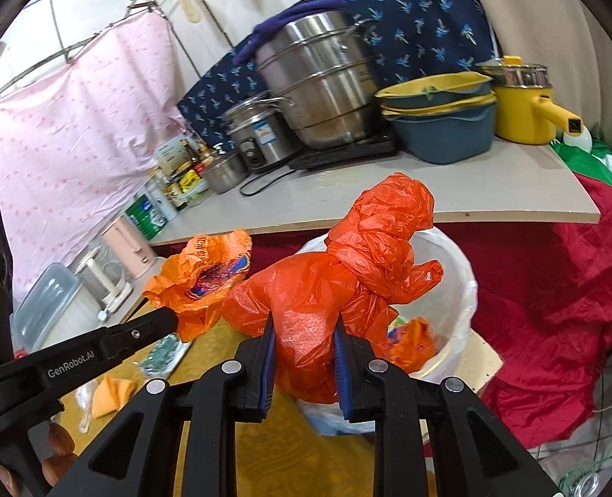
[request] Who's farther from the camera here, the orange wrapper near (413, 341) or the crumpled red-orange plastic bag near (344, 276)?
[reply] The orange wrapper.
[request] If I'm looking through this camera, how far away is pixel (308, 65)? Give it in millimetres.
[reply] Approximately 418 mm.
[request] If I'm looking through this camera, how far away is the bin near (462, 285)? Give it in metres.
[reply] Approximately 0.215 m.
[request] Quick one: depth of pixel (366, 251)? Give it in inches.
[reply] Approximately 5.1 in.
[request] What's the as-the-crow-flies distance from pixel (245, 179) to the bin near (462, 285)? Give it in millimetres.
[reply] Approximately 849 mm.
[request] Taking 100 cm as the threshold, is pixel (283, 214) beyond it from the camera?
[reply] Nope.
